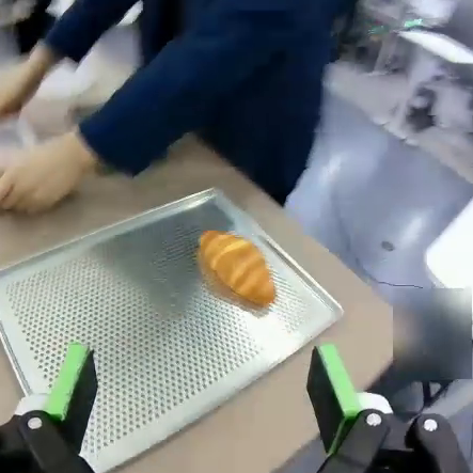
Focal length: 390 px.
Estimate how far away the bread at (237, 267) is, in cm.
52.0
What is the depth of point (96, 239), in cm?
55.9
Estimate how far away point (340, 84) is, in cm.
356.5
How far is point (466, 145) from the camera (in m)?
3.076
